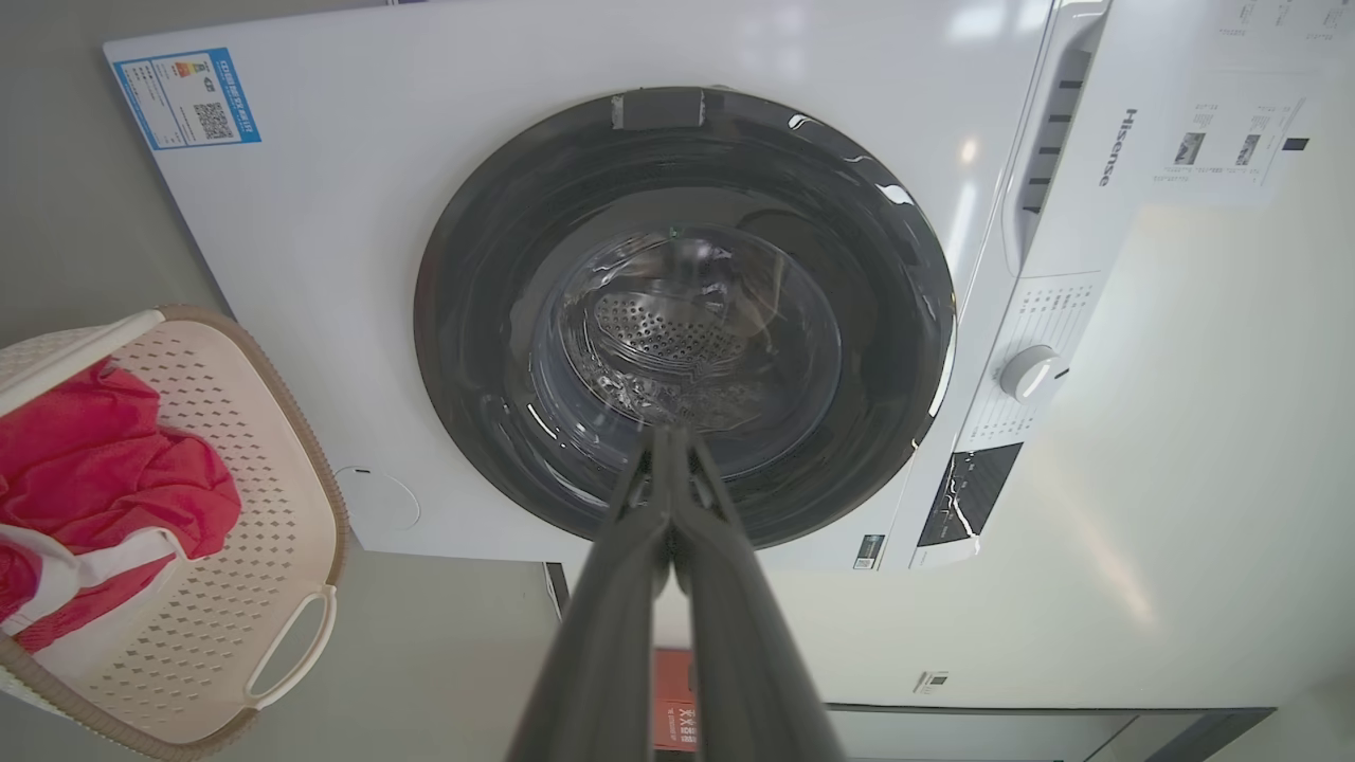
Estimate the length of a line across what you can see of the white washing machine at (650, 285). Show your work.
Physical span ~ 78.9 cm
Opposite edges: (220, 285), (1099, 285)
Apparent span = 1099 - 220 = 879 px
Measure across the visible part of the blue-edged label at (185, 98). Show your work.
Physical span ~ 6.9 cm
Opposite edges: (180, 54), (192, 146)
Apparent span = sqrt((192 - 180)**2 + (146 - 54)**2) = 93 px
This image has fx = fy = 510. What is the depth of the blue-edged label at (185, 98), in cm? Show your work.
Distance = focal length * physical span / apparent span = 510 * 6.9 / 93 = 37.8 cm
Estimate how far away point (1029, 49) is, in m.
0.32
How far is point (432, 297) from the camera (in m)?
0.43
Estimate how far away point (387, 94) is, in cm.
36.9
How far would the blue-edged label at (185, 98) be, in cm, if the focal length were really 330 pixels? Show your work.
Distance = focal length * physical span / apparent span = 330 * 6.9 / 93 = 24.5 cm
